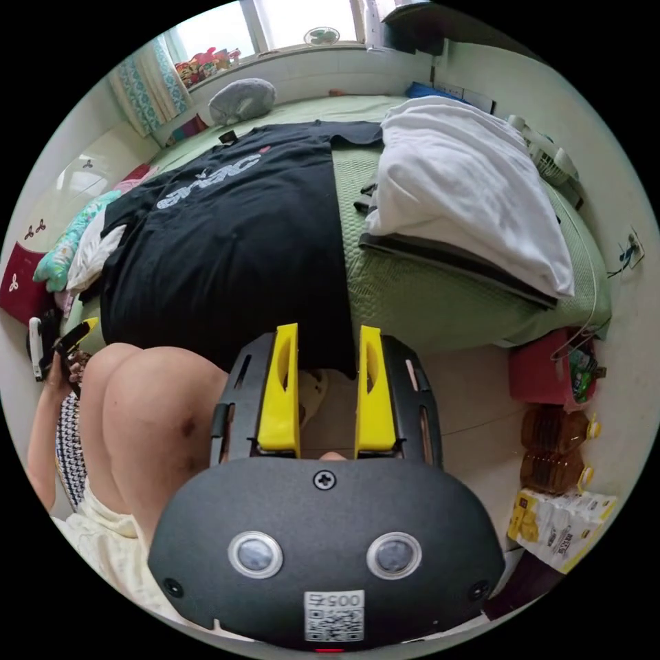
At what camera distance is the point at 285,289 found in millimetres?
175

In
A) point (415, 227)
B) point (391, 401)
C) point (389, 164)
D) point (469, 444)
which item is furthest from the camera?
point (469, 444)

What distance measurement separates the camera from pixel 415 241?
153 millimetres

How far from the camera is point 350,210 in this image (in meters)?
0.182

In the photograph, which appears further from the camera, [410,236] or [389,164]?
[410,236]

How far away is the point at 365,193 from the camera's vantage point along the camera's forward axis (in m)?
0.182

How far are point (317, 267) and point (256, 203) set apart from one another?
0.463ft

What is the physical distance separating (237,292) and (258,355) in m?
0.126

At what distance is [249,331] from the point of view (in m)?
0.198

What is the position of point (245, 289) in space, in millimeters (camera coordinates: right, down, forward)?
(-90, -46, 183)

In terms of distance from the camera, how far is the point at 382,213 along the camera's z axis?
12.4 centimetres

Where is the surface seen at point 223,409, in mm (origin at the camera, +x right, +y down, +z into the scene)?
(-45, 31, 68)

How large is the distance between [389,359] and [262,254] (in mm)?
164

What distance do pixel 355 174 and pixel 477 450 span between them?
0.801m

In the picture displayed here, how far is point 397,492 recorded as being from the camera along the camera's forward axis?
41 mm

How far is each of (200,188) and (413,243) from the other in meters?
0.421

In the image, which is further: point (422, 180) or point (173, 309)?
point (173, 309)

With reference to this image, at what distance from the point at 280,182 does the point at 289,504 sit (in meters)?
0.309

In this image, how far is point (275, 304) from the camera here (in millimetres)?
182

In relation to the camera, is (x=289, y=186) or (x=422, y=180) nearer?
(x=422, y=180)

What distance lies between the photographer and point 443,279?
168 mm

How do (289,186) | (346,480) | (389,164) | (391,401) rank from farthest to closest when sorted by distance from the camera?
(289,186) → (389,164) → (391,401) → (346,480)

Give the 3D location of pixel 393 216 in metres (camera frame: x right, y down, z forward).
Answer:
(0.045, -0.087, 0.122)
